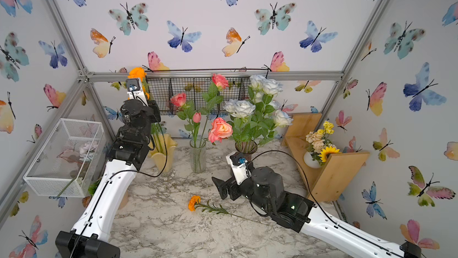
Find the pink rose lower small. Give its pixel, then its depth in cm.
(196, 117), 87.2 cm
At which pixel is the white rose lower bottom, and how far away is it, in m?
(240, 108), 0.762 m
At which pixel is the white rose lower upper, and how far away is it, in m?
(236, 107), 0.762 m
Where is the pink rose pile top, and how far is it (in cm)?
(221, 129), 66.6 cm
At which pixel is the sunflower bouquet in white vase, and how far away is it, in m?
(319, 150), 0.894 m
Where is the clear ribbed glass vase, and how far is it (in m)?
(198, 145), 0.993 m
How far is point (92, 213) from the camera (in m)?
0.432
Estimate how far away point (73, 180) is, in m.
0.596
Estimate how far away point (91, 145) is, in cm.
73.9
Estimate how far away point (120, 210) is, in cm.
94.7
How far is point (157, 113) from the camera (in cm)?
64.0
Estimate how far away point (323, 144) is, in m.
0.892
